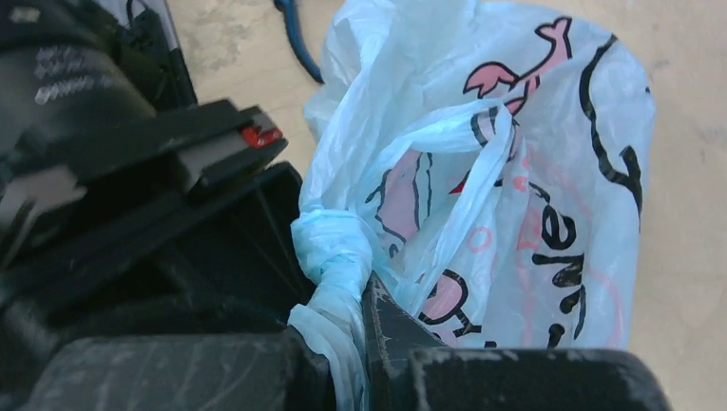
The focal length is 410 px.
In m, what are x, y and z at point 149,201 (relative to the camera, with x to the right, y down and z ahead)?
(-0.054, -0.001, 0.103)

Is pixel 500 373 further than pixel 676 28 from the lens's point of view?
No

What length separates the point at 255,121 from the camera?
137 mm

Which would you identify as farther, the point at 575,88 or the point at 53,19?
the point at 575,88

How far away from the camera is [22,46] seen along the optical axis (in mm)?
100

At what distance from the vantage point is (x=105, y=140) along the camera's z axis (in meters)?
0.090

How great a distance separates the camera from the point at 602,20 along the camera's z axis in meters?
0.306

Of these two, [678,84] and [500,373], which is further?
[678,84]

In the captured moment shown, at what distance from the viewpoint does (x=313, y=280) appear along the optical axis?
0.440 feet

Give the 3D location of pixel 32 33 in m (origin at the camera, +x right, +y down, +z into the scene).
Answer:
(-0.083, -0.043, 0.103)

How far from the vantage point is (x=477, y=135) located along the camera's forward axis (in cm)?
16.4

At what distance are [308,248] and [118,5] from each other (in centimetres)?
55.7

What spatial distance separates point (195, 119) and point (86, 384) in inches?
3.79

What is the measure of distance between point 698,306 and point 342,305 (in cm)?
27.1

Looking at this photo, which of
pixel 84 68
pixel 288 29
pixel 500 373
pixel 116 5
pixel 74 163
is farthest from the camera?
pixel 116 5

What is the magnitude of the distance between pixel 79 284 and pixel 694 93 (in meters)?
0.355

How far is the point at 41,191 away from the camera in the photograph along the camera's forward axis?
0.233 feet

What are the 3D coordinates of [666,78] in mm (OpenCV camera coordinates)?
(211, -89, 285)

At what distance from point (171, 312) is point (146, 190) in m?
0.033

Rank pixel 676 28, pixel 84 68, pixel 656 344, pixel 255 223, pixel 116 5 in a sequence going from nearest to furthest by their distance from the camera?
pixel 84 68 → pixel 255 223 → pixel 656 344 → pixel 676 28 → pixel 116 5

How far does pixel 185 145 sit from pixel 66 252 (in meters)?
0.040

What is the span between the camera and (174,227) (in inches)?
4.06

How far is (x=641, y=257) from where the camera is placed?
27.4 cm
